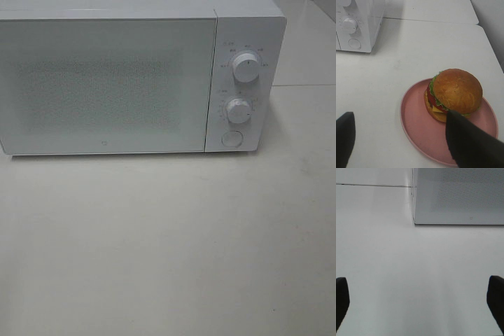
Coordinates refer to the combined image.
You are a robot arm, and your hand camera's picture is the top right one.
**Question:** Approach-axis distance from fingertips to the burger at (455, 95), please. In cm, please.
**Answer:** Along the tool axis, the burger at (455, 95) sits beyond the tool tip by 19.5 centimeters.

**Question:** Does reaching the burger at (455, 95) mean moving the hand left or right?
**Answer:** The burger at (455, 95) is positioned to the gripper's right.

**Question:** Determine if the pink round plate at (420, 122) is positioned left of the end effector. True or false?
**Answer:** False

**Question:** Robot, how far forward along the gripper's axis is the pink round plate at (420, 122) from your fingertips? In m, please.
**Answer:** Only counting the approach direction, the pink round plate at (420, 122) is forward of the fingertip plane by 0.220 meters.

